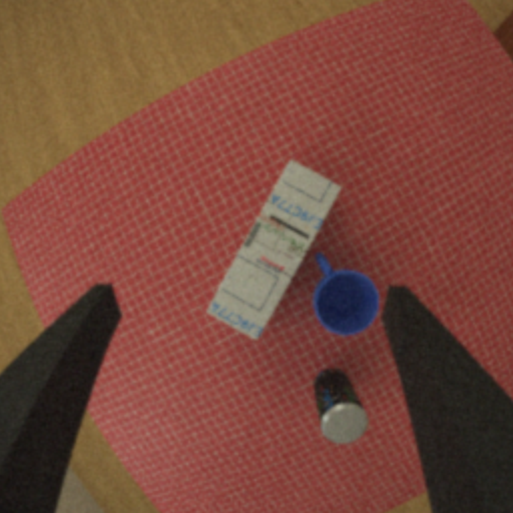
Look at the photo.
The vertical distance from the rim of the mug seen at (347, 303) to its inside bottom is 6.4 centimeters.
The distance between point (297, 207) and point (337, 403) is 22.8 centimeters.
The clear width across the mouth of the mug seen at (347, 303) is 7.4 centimeters.
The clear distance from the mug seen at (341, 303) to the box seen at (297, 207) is 1.4 centimeters.
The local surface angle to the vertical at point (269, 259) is 90 deg.
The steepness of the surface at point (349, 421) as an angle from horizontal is 1 deg.
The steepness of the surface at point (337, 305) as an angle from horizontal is 1 deg.
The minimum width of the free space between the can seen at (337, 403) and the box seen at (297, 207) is 10.5 centimeters.
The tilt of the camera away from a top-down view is 5 deg.
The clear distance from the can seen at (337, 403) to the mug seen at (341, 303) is 6.3 centimeters.
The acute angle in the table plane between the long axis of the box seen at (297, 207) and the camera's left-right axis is 61 deg.
